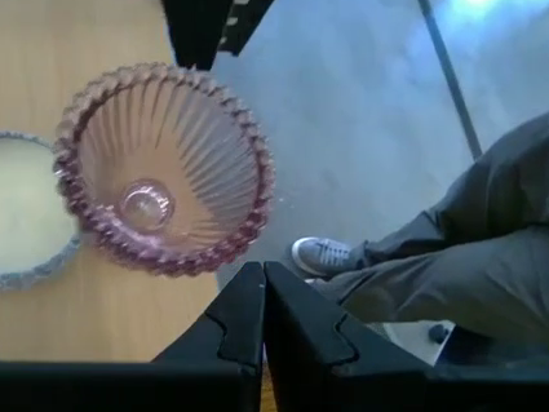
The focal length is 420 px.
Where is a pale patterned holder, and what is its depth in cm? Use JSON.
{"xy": [163, 168], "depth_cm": 15.0}
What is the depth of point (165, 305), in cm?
20.3
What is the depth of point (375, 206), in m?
1.464
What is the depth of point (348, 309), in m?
1.029
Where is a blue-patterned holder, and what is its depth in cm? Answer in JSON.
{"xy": [3, 280], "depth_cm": 16.0}
